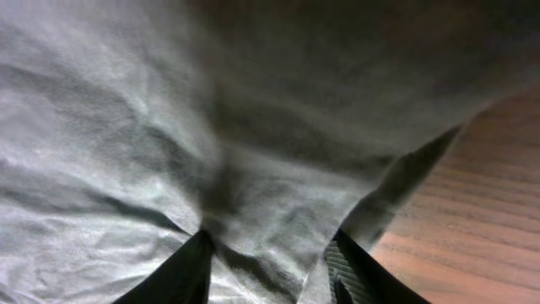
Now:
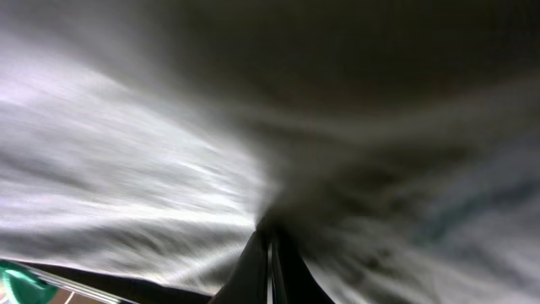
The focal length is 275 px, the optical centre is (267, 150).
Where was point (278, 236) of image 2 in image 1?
on the gripper
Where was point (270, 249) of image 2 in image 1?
on the gripper
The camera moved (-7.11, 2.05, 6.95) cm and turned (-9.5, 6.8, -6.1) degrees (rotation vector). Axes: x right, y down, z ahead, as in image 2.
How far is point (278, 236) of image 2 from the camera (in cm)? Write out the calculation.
Match in image 1: it moves with the camera, so can't triangulate
Estimated depth ≈ 8.7 cm
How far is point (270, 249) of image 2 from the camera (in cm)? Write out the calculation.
Match in image 1: it moves with the camera, so can't triangulate
Estimated depth ≈ 8.2 cm
